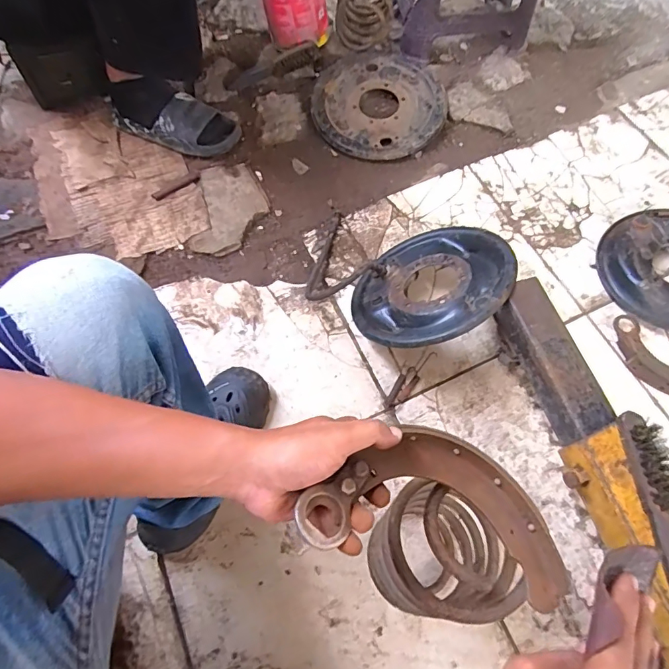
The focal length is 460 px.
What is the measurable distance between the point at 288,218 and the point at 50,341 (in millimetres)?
668

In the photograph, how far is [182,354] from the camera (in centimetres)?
50.5

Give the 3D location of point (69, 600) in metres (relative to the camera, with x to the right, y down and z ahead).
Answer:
(-0.192, 0.192, 0.345)

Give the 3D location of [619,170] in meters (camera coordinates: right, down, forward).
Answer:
(0.609, -0.350, 0.940)

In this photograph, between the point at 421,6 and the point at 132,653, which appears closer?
the point at 132,653

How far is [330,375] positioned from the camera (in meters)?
0.793

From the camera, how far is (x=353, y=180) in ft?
3.182

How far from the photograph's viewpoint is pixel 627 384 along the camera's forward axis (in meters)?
0.769

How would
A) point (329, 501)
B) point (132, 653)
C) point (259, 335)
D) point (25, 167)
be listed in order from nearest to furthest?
point (329, 501) → point (132, 653) → point (259, 335) → point (25, 167)

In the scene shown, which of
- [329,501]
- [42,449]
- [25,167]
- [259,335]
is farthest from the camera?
[25,167]

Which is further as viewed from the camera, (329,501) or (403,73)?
(403,73)

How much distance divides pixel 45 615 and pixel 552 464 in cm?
66.3

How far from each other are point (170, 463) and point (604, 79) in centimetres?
125.8

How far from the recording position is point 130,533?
699mm

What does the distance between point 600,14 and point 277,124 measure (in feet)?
3.034

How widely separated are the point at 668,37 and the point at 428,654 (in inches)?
56.93

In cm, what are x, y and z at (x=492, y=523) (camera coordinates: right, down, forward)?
(13.6, 16.1, 39.3)

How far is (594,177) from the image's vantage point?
3.071ft

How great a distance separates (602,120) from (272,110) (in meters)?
0.754

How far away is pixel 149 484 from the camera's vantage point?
0.312 meters

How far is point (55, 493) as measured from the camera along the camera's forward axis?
0.995ft

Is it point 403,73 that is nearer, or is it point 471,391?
point 471,391

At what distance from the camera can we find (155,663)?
630 mm
